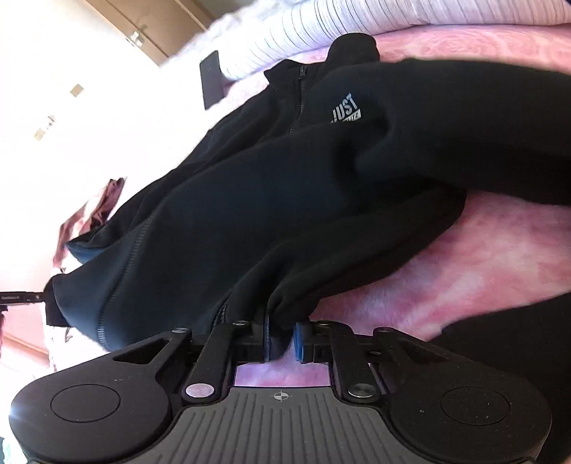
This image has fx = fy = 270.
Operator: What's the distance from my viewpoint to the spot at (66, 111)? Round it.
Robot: 50 inches
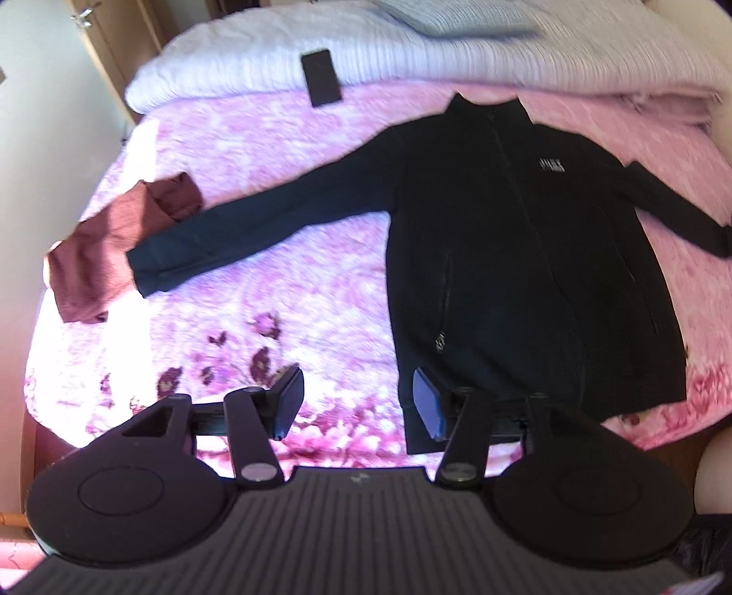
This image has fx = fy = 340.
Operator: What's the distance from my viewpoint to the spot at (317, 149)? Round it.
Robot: 25 inches
